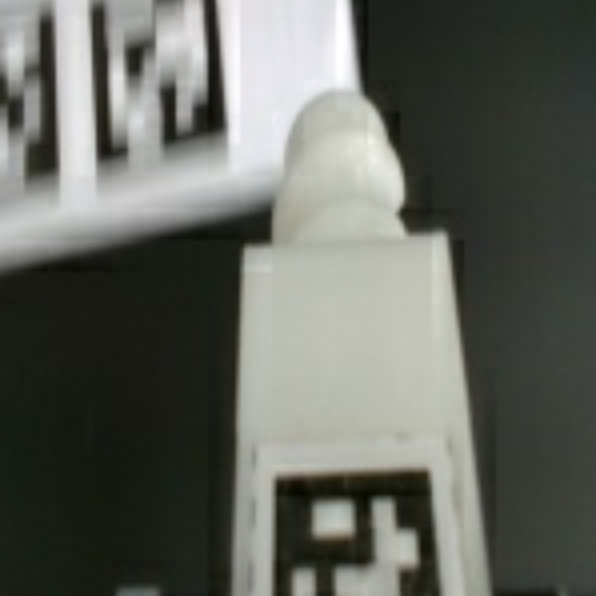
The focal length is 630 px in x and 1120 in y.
- true distance the marker board at (98, 38) to pixel (446, 198): 13.7cm
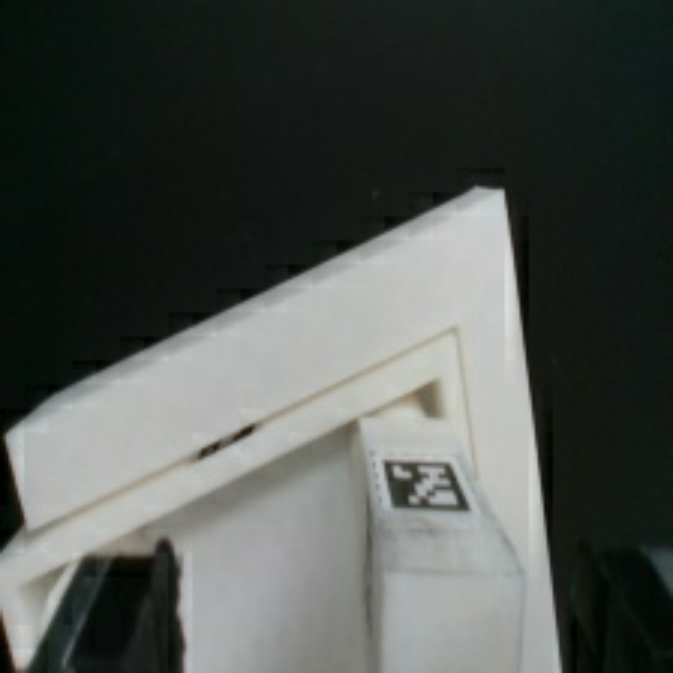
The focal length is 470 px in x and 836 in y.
- true distance the slab at (271, 362) to pixel (356, 419): 3.1cm
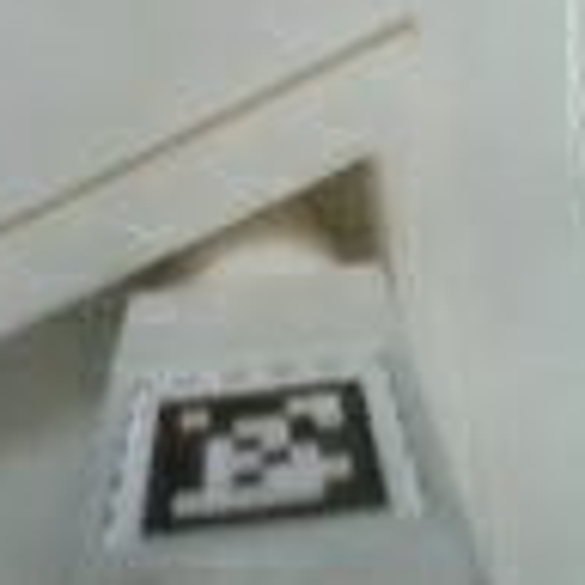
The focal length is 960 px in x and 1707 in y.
- true distance pixel (210, 88) to pixel (545, 204): 4.3cm
